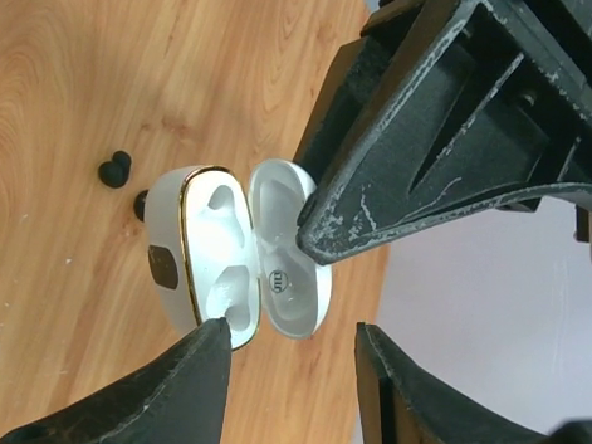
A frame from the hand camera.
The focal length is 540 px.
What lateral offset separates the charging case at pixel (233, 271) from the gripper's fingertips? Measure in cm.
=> 1.7 centimeters to the left
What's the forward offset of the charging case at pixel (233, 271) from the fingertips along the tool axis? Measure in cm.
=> 1.6 centimeters
